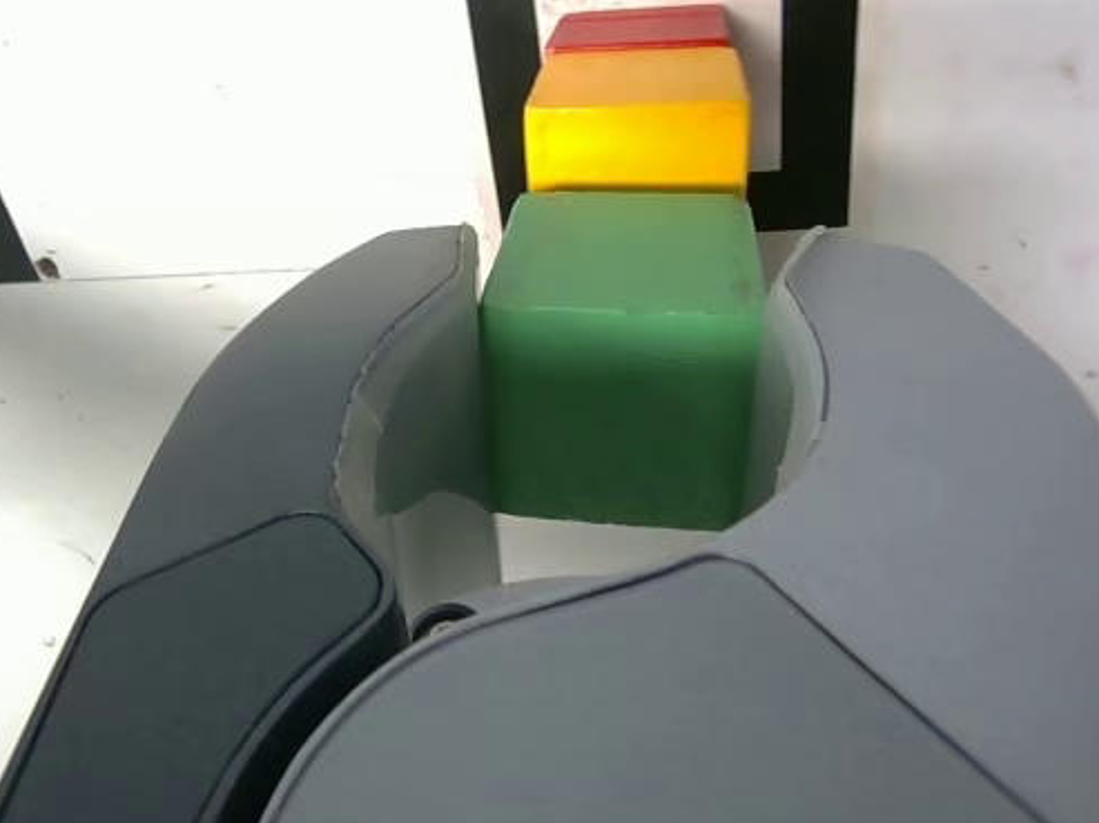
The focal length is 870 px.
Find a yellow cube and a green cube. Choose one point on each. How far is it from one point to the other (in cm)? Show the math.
Yellow cube: at (614, 119), depth ≈ 15.5 cm
Green cube: at (605, 402), depth ≈ 11.4 cm
Offset in the image plane ≈ 4.7 cm
Depth offset = 15.5 - 11.4 = 4.1 cm
Straight-line distance = √(offset in the image plane² + depth offset²) = √(4.7² + 4.1²) = 6.2 cm
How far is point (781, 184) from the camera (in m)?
0.238
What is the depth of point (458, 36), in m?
0.235
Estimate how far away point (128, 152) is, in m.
0.273
